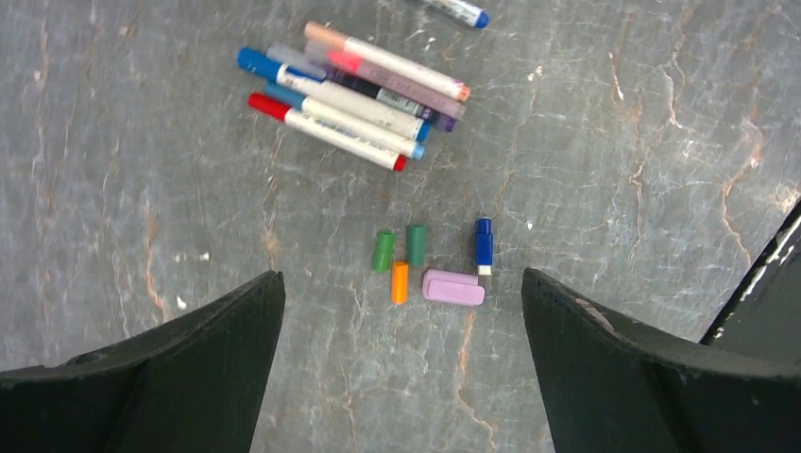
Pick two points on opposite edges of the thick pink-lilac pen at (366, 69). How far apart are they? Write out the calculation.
Real size ~ 11.8 cm
Opposite edges: (307, 44), (463, 112)
Size in the image = sqrt((463 - 307)**2 + (112 - 44)**2) = 170 px
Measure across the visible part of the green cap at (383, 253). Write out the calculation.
Real size ~ 3.3 cm
Opposite edges: (380, 272), (387, 229)
Size in the image = sqrt((387 - 380)**2 + (272 - 229)**2) = 44 px
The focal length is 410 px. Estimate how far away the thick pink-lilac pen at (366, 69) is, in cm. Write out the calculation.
Distance = focal length * real size / size in the image = 410 * 11.8 / 170 = 28.5 cm
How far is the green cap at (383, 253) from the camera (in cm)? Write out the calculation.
Distance = focal length * real size / size in the image = 410 * 3.3 / 44 = 30.8 cm
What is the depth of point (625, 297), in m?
0.311
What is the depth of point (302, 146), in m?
0.307
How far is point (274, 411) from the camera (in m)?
0.349
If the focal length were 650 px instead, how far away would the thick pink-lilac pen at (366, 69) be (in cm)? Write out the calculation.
Distance = focal length * real size / size in the image = 650 * 11.8 / 170 = 45.1 cm
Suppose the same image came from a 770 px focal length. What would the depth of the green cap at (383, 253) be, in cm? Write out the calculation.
Distance = focal length * real size / size in the image = 770 * 3.3 / 44 = 57.8 cm
